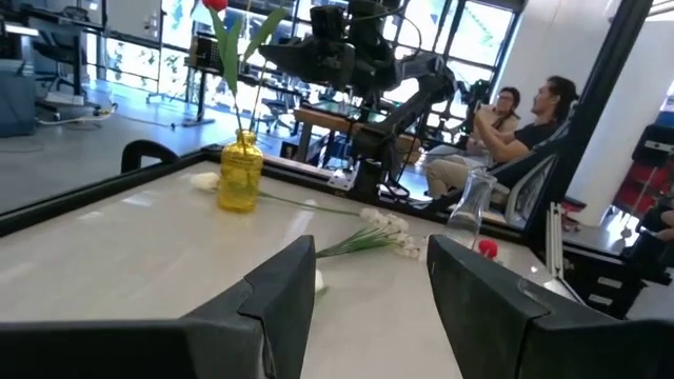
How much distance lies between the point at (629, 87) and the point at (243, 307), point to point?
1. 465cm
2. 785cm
1.

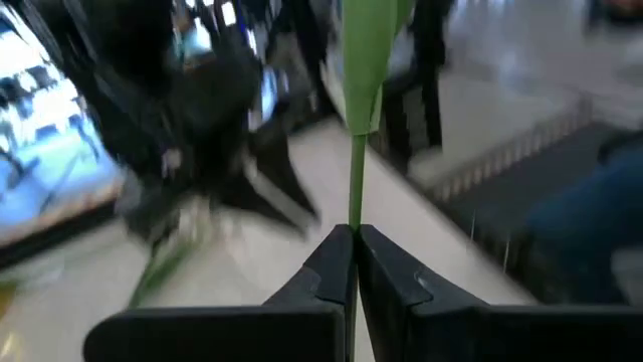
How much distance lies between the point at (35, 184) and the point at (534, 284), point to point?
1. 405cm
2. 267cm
1.

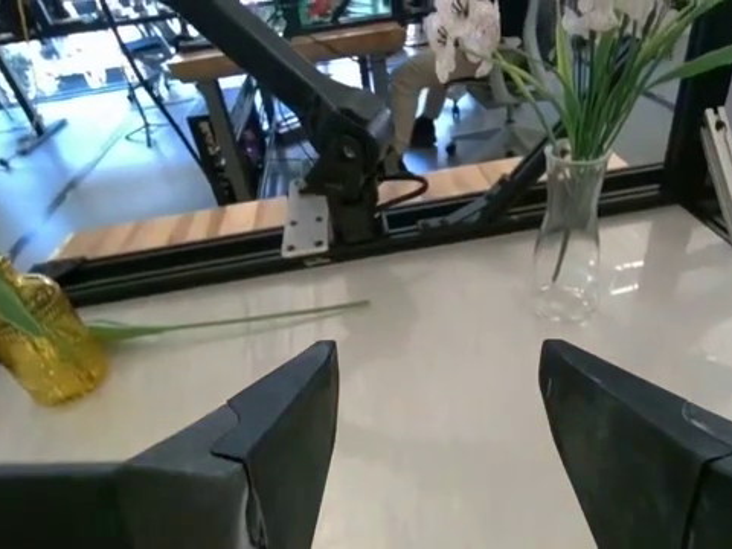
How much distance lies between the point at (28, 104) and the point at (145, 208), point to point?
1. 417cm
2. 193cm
2.

